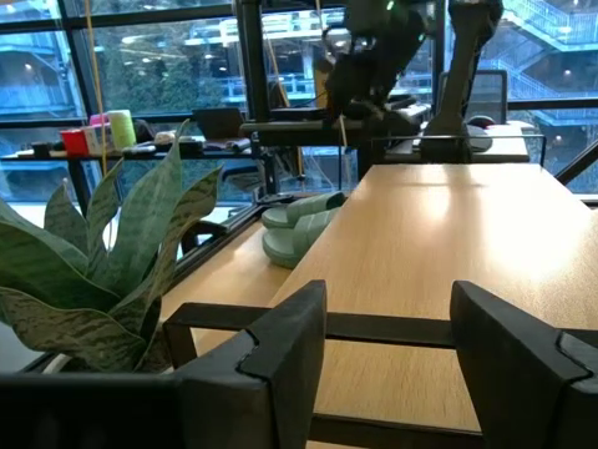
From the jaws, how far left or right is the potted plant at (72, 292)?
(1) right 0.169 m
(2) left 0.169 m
(2) left 0.169 m
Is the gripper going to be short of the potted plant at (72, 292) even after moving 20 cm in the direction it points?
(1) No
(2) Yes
(1) No
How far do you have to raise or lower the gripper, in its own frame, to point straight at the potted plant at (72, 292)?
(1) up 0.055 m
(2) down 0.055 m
(2) down 0.055 m
